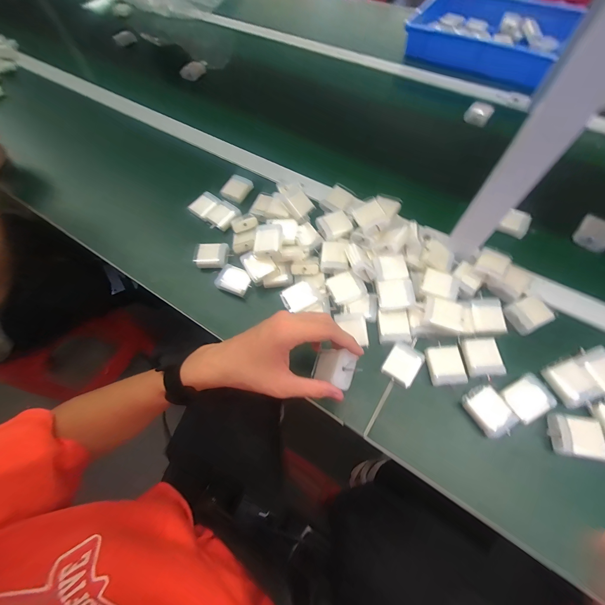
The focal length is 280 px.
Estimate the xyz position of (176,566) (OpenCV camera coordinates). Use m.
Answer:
(-0.140, 0.293, 0.315)

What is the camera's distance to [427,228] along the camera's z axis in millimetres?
478

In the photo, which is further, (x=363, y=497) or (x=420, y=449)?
(x=363, y=497)

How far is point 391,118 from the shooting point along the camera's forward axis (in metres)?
0.917

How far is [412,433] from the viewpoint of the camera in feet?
1.171

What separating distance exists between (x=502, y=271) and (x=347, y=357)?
273mm

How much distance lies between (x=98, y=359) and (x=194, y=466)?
3.323ft

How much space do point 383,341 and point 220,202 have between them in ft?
1.215

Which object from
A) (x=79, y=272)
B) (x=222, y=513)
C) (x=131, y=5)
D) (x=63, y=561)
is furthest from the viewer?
(x=131, y=5)

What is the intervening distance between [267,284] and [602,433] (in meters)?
0.448

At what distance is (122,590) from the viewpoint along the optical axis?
0.848 feet

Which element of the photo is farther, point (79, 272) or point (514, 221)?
point (79, 272)

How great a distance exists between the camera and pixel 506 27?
2.278 ft

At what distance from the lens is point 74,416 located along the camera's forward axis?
0.326 metres

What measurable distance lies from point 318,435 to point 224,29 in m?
1.466

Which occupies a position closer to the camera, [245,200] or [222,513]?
[222,513]

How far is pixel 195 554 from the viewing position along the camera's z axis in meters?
0.349

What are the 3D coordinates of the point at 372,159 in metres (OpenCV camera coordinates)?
(0.245, -0.506, 0.999)

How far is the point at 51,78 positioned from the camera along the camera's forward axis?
2.892 feet

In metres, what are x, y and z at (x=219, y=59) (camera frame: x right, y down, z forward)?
(-0.311, -0.914, 1.066)

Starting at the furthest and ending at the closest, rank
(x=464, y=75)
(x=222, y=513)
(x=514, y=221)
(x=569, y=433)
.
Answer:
(x=464, y=75)
(x=514, y=221)
(x=222, y=513)
(x=569, y=433)

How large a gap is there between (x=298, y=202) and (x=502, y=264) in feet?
1.035

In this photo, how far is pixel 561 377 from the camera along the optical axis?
0.351 m
